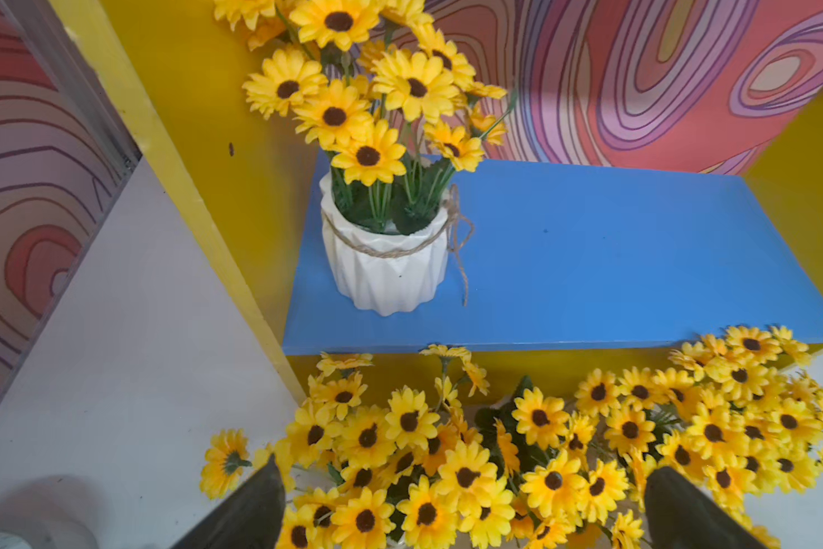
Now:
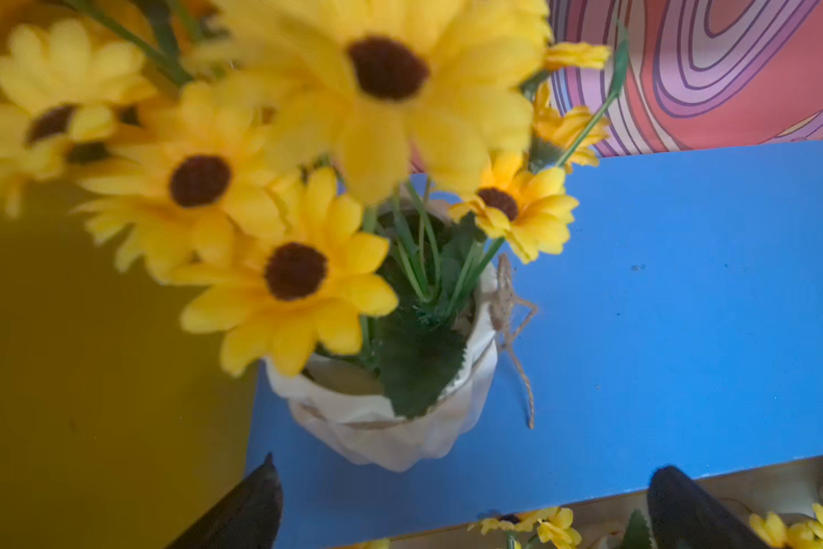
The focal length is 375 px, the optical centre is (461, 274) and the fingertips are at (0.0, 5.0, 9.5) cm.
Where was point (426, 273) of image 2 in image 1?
[414, 189]
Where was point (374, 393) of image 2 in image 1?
[383, 234]
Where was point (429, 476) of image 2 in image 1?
[402, 321]
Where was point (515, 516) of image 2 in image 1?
[448, 346]
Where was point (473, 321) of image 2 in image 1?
[435, 212]
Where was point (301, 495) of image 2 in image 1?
[323, 320]
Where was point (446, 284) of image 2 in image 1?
[423, 194]
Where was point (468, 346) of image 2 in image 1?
[432, 222]
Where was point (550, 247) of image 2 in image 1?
[469, 168]
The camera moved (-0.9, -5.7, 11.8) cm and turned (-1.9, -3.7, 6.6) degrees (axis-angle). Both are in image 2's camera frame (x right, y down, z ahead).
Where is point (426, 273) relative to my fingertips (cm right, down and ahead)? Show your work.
Same point in image 1: (414, 189)
Lens distortion: small, but non-square pixels can throw off triangulation
Estimated depth ≈ 11.7 cm
Right of the camera = (x - centre x) × depth / focal length = (426 - 461) × 11.7 / 375 = -1.1 cm
Down from the camera = (y - centre y) × depth / focal length = (273 - 274) × 11.7 / 375 = 0.0 cm
From the fingertips = (right, down, depth) - fingertips = (-1.1, 0.0, 11.7) - (0.0, 5.0, 9.5) = (-1.1, -5.0, 2.2) cm
Between the fingers? no
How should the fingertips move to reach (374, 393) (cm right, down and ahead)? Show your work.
Same point in image 1: (383, 234)
Lens distortion: small
With the camera's turn undone = (383, 234) rotated by (1.9, 3.7, -6.6) degrees = (403, 230)
Parallax in y = 230 - 393 = -163 px
Pixels from centre = 230 - 274 = -44 px
Depth = (focal length × move down - pixels from centre × move ahead) / parallax = (375 × (-5.7) - (-44) × 11.8) / (-163) = (-2137.5 - (-519.2)) / (-163) = -1618.3 / (-163) = 9.9 cm
Right of the camera ≈ -2.3 cm
Down from the camera ≈ 3.0 cm
From the fingertips = (right, down, depth) - fingertips = (-2.3, 3.0, 9.9) - (0.0, 5.0, 9.5) = (-2.3, -2.0, 0.4) cm
Between the fingers? maybe
